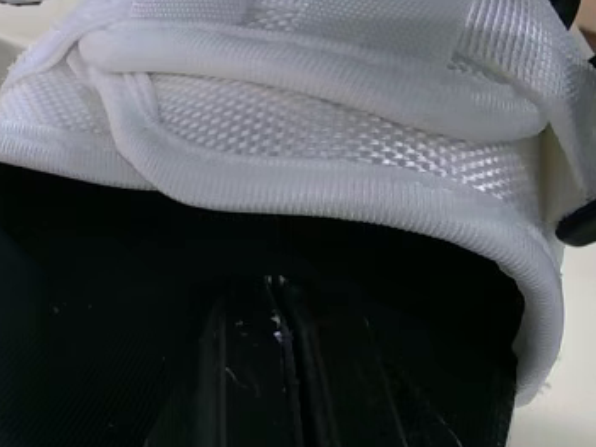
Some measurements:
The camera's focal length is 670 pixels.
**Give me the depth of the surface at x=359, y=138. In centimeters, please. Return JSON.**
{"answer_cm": 9.1}

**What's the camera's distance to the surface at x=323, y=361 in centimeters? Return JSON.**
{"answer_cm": 6.8}

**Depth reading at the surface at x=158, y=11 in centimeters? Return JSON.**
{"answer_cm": 9.8}

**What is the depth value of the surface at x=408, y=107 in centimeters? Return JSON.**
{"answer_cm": 9.2}

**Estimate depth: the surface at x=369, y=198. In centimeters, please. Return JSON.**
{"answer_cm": 8.6}

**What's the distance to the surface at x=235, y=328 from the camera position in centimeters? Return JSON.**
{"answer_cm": 7.6}

